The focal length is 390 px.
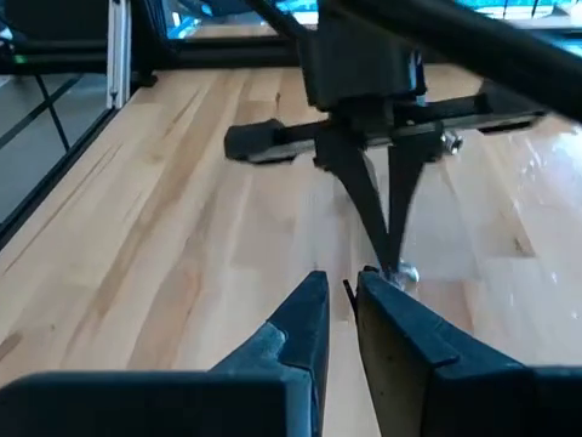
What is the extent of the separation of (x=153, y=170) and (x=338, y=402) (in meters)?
0.274

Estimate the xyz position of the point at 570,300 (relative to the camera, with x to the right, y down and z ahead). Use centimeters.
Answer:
(17.8, 5.2, 24.0)

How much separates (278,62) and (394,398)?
52.5 cm

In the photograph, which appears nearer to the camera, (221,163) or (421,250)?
(421,250)

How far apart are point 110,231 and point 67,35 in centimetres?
44.3

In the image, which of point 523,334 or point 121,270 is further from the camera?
point 121,270

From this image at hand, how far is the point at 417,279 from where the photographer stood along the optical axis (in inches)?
10.29

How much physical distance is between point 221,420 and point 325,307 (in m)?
0.049

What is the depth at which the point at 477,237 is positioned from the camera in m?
0.285

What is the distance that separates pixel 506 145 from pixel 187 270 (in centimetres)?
31.2

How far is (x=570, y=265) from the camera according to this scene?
26.0 centimetres

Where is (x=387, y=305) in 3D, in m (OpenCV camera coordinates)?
(0.020, 0.018, 0.080)

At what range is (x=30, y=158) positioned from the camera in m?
1.850

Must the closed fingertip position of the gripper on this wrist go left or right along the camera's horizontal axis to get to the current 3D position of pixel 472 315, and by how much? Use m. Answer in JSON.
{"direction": "right", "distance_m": 0.098}

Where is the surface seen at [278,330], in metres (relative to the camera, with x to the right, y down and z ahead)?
(-0.002, 0.020, 0.070)

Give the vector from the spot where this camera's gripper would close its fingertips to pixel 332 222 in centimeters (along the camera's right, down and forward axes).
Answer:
(1.8, -1.5, 20.0)

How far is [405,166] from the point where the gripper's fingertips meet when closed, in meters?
0.121

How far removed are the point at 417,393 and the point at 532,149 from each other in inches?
14.78

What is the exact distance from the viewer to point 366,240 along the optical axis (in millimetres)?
291

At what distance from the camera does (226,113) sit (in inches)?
17.88

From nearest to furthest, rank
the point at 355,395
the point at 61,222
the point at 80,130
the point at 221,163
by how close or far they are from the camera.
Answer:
the point at 355,395
the point at 61,222
the point at 221,163
the point at 80,130

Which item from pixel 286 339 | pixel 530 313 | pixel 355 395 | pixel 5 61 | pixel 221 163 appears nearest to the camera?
pixel 286 339

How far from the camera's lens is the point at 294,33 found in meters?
0.508

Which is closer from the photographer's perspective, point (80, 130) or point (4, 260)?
point (4, 260)

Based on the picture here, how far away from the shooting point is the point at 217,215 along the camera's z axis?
0.326 metres

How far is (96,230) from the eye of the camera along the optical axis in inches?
12.75

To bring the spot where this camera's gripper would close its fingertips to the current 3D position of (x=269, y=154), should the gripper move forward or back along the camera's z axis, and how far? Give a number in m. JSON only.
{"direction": "forward", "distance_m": 0.135}
